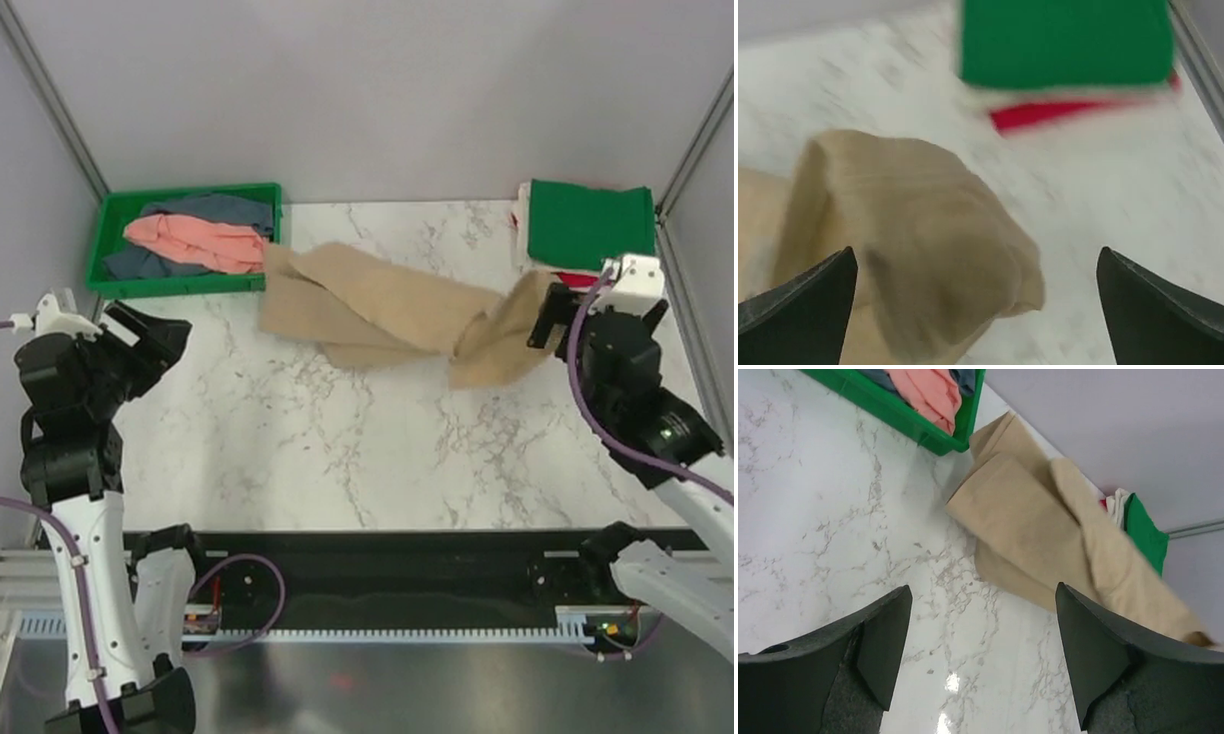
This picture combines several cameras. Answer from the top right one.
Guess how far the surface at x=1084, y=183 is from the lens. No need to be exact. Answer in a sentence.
The surface at x=1084, y=183 has a depth from the camera of 48 centimeters.

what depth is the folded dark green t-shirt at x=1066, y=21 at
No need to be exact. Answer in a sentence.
In this image, the depth of the folded dark green t-shirt at x=1066, y=21 is roughly 48 centimeters.

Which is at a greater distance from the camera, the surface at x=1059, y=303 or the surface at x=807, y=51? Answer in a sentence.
Out of the surface at x=1059, y=303 and the surface at x=807, y=51, the one further from the camera is the surface at x=807, y=51.

